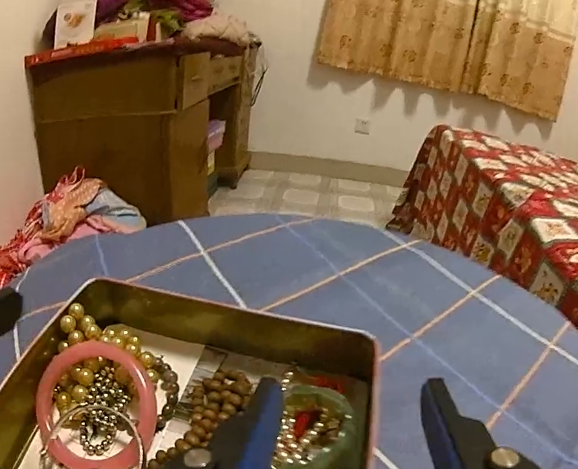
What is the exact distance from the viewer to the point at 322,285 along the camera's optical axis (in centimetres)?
31.4

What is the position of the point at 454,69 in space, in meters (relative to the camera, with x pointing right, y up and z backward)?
(0.882, 0.972, -1.810)

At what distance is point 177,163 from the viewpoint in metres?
1.16

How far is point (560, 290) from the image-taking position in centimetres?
43.2

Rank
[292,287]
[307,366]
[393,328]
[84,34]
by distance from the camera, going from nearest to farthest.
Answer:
[307,366]
[393,328]
[292,287]
[84,34]

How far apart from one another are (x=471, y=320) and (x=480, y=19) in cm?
209.2

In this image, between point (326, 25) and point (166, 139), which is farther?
point (326, 25)

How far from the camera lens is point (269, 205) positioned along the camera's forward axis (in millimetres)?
1885

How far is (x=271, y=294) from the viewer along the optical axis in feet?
0.99

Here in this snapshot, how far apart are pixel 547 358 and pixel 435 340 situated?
101 mm

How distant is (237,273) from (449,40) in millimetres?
2043

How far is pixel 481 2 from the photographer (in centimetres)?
159.9

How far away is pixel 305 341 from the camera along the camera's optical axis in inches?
8.53

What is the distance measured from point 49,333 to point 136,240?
6.60 inches

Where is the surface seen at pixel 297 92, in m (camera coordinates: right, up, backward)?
(0.029, 0.843, -2.097)

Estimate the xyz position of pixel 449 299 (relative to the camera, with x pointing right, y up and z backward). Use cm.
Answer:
(14.2, -5.6, -30.4)

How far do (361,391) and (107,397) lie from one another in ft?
0.51

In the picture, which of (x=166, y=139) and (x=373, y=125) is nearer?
(x=166, y=139)

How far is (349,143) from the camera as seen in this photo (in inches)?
87.23

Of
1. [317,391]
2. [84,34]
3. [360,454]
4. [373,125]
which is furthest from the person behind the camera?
[373,125]

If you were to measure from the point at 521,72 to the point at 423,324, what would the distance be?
2178 mm

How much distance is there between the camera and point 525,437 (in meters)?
0.18

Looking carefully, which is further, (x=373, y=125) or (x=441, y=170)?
(x=373, y=125)
